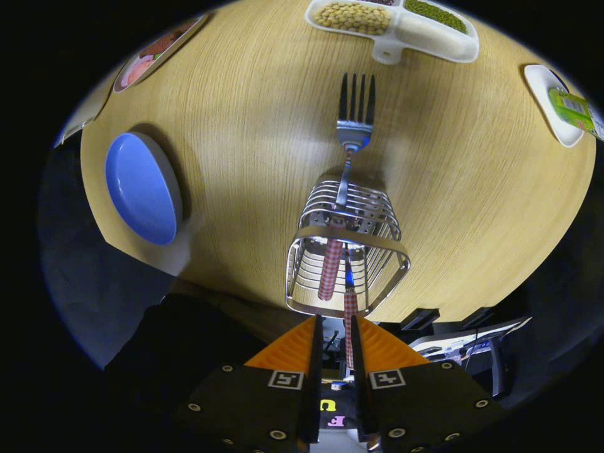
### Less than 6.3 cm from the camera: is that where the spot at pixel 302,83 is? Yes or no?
No.

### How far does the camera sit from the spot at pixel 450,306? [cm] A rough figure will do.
I'd say 27 cm.

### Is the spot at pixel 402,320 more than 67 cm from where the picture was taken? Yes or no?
No.

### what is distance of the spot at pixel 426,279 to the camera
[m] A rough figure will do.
About 0.24 m from the camera.

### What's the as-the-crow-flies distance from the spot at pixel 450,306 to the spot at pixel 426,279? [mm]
About 122 mm.

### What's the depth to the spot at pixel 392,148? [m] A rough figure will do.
About 0.16 m.

